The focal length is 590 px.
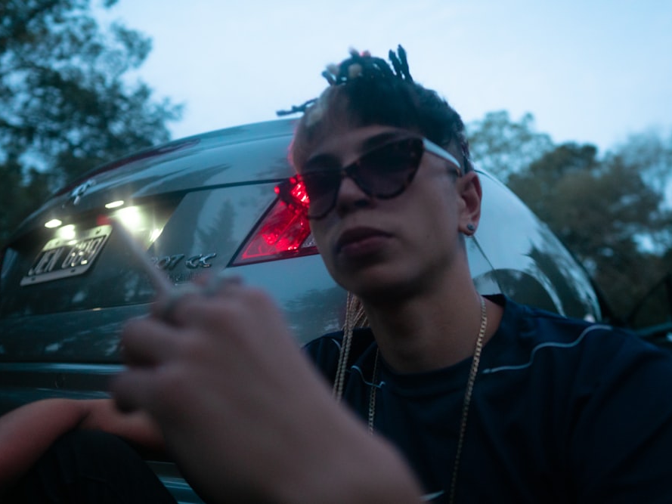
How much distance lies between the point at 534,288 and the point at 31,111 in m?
14.1

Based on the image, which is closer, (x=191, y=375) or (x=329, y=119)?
(x=191, y=375)

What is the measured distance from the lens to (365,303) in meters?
1.40

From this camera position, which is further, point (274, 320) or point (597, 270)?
point (597, 270)

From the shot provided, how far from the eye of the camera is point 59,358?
2.28m

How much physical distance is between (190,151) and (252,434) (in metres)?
2.09

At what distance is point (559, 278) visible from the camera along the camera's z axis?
3083 mm

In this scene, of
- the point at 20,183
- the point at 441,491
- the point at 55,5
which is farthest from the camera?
the point at 20,183

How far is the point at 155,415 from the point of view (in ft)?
1.88

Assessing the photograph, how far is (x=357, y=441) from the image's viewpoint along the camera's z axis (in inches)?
22.8

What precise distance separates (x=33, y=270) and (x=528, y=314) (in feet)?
7.62

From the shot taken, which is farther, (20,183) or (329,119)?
(20,183)

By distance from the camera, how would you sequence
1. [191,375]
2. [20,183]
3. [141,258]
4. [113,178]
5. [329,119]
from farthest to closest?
[20,183]
[113,178]
[329,119]
[141,258]
[191,375]

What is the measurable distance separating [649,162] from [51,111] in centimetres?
3209

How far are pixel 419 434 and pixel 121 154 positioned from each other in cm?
1439

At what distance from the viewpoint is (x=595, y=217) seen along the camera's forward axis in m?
33.6

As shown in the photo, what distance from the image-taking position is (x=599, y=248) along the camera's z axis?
33581 millimetres

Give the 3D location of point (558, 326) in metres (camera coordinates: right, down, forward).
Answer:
(0.49, 0.16, 1.31)

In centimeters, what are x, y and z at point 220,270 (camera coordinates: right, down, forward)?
(-40, 7, 201)

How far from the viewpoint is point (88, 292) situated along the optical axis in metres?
2.36

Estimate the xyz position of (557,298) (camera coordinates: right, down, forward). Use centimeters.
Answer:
(105, 22, 279)

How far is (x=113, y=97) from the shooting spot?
14.2 meters

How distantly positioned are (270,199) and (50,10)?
13.5m
